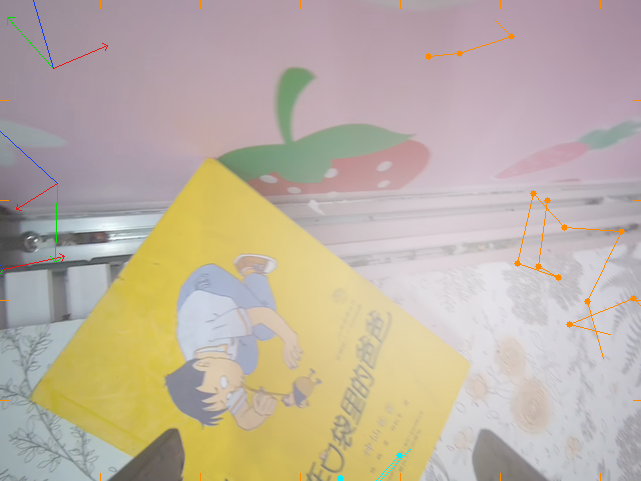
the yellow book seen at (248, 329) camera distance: 0.168 m.
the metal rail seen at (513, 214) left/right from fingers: Right by 0.178 m.
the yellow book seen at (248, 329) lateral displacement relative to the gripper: Left by 0.044 m.
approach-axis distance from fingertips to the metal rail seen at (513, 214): 0.210 m.
